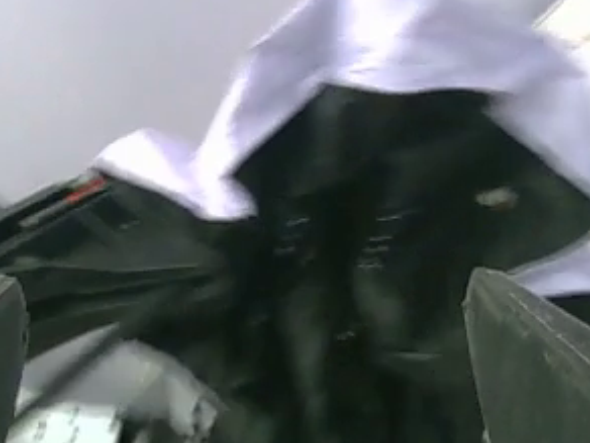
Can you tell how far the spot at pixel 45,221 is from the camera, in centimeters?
38.9 centimeters from the camera.
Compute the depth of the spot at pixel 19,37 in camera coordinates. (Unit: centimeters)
80.2 centimeters or so.
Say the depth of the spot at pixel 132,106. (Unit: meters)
It's roughly 0.871 meters from the lens.
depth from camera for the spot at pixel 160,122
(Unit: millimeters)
890 millimeters.
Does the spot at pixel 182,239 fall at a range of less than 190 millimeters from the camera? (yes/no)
No.
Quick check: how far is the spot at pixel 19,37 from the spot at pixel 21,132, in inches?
Around 4.3 inches, point to point.
